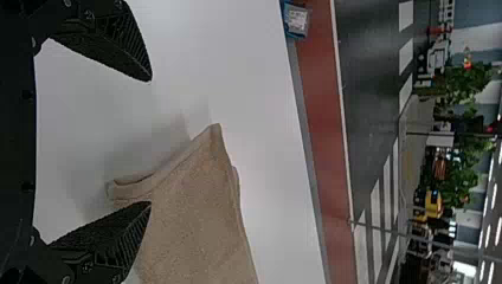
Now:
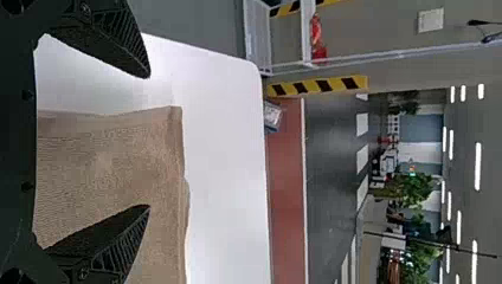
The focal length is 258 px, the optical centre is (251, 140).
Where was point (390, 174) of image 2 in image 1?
[438, 69]
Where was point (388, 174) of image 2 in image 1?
[437, 70]
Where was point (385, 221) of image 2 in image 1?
[431, 120]
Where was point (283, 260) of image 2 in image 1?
[324, 166]
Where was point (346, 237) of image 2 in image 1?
[387, 140]
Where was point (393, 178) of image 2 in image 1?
[443, 73]
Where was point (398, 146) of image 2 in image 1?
[451, 35]
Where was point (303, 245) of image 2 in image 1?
[343, 151]
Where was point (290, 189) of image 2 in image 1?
[325, 99]
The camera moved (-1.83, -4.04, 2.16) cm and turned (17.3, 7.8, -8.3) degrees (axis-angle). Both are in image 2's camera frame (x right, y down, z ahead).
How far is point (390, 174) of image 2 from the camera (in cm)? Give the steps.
Match in image 1: (438, 69)
Lens distortion: small
With the camera's turn undone = (438, 69) rotated by (-17.3, -7.8, 8.3) degrees = (388, 173)
Parallax in x = 388 - 390 = -2 px, too small to triangulate
Estimated depth ~ 908.6 cm
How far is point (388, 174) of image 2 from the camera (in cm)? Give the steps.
Match in image 1: (437, 70)
Lens distortion: small
With the camera's turn undone = (437, 70) rotated by (-17.3, -7.8, 8.3) degrees = (387, 174)
Parallax in x = 387 - 388 = -1 px, too small to triangulate
Estimated depth ~ 907.4 cm
